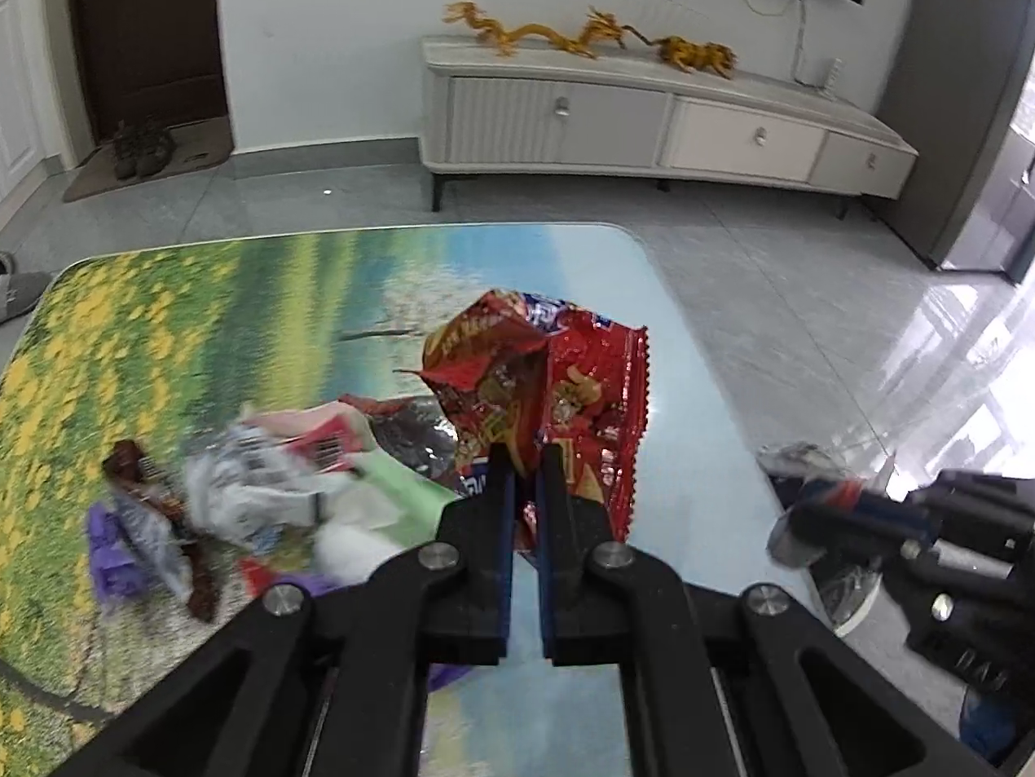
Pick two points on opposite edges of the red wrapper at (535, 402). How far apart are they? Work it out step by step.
True size ≈ 6.6 cm
Opposite edges: (423, 366), (640, 436)
Apparent size = √((640 - 423)² + (436 - 366)²) = 228 px
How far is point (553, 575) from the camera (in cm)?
7.7
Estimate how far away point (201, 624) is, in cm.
17.7
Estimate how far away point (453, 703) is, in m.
0.176
